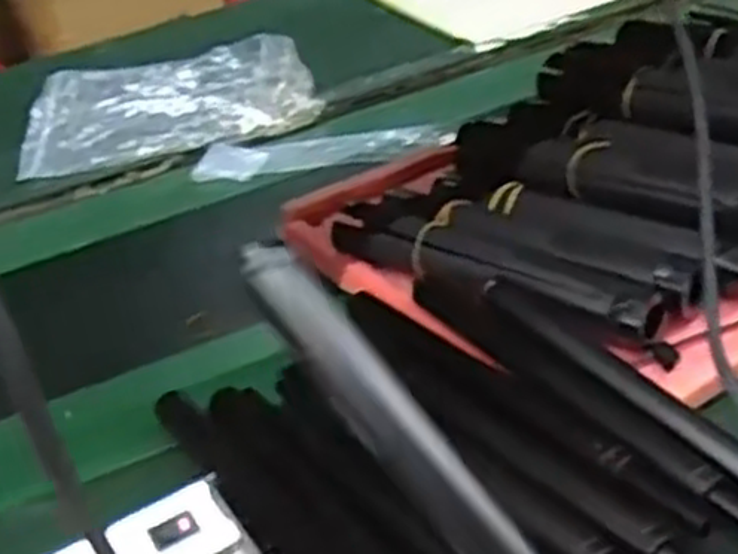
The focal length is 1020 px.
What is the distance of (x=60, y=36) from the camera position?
2538mm

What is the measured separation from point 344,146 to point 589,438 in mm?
484

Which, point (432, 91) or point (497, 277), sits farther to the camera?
point (432, 91)

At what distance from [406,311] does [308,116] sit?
390 millimetres

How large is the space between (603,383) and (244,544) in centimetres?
28.0

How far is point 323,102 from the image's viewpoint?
3.437 ft

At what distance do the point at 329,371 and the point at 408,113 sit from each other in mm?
673

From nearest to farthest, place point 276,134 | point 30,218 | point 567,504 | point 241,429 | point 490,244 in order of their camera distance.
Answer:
point 567,504 → point 241,429 → point 490,244 → point 30,218 → point 276,134

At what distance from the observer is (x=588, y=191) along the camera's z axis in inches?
28.98

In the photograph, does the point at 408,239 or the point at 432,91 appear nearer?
the point at 408,239

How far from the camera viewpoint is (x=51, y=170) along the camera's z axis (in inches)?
39.01

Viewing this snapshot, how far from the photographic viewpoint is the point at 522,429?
1.879 feet

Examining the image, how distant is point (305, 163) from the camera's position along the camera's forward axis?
0.96m

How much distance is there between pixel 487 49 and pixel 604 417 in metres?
0.61

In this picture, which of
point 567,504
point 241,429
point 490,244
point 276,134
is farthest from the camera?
point 276,134

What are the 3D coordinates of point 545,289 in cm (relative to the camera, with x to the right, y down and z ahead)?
(11.3, 0.8, 66.0)

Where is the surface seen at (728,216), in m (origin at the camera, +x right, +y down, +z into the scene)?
(0.228, -0.038, 0.658)

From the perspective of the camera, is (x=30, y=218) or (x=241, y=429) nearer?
(x=241, y=429)

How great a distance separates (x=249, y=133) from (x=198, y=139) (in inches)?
1.99

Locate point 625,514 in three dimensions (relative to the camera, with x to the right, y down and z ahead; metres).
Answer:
(0.128, 0.118, 0.514)

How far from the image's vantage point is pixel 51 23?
2.52 metres

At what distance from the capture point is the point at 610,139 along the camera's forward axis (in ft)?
2.47

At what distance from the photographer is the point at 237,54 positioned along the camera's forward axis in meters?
1.10
